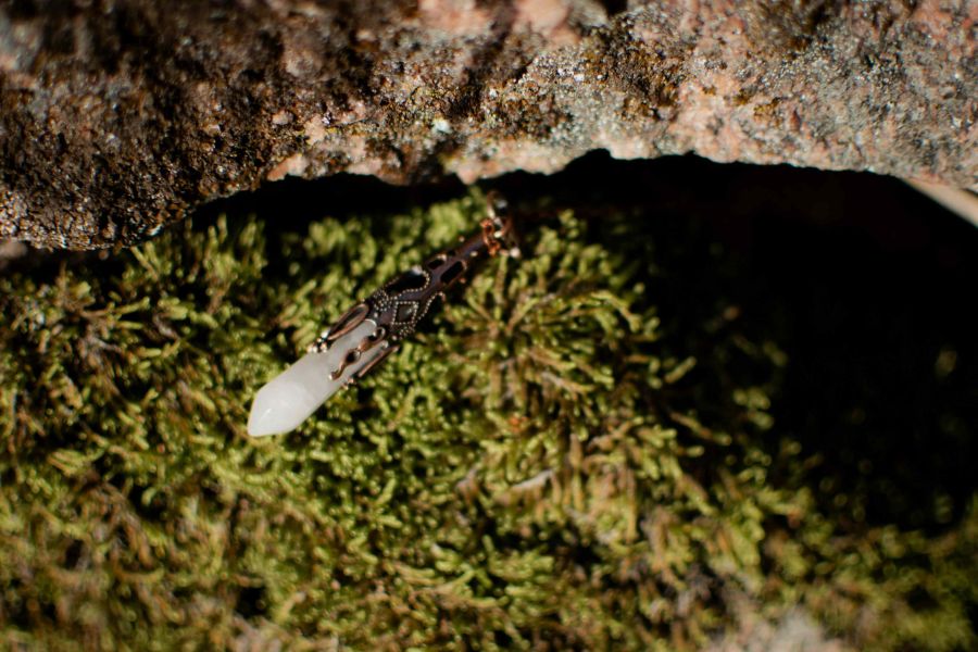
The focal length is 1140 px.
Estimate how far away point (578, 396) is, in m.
0.19
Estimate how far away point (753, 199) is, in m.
0.23
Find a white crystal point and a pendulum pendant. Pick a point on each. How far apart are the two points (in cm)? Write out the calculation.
White crystal point: pixel (308, 385), depth ≈ 17.2 cm
Pendulum pendant: pixel (374, 328), depth ≈ 17.6 cm
Difference across the image ≈ 1.3 cm
Depth difference = 17.6 - 17.2 = 0.4 cm
Straight-line distance = sqrt(difference across the image^2 + depth difference^2) = sqrt(1.3^2 + 0.4^2) = 1.4 cm
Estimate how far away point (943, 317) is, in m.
0.23
